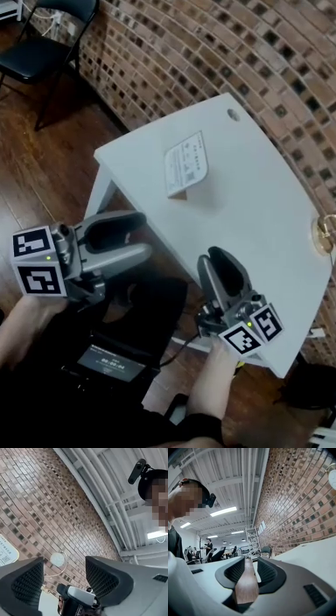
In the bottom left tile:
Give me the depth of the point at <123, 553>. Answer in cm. 270.8 centimeters
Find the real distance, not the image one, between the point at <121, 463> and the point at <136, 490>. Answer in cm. 68.4 centimeters
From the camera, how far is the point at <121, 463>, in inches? 55.3 inches
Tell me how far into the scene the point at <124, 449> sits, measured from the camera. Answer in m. 1.174 meters
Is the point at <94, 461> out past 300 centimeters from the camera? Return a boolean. False
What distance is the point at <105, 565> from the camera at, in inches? 3.6 inches
